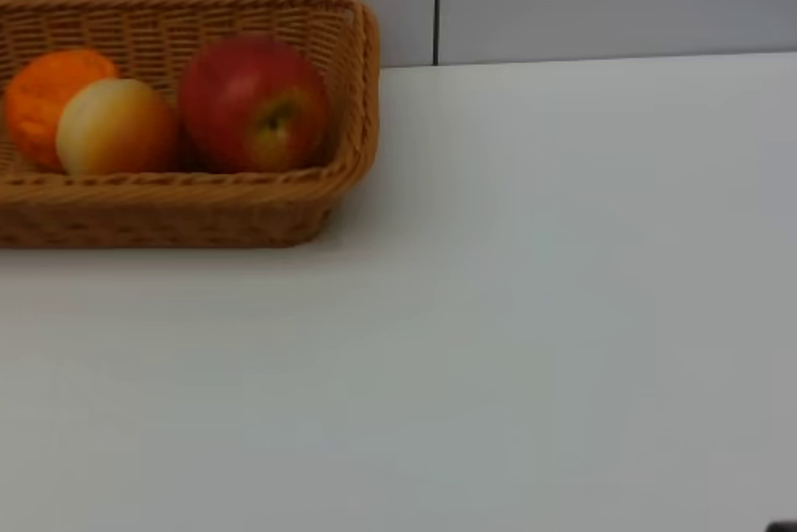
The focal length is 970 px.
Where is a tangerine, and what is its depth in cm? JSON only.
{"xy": [49, 94], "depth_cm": 53.9}
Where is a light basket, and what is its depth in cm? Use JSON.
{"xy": [105, 210], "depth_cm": 51.2}
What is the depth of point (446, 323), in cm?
50.8
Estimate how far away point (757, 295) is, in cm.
51.4
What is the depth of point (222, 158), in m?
0.539
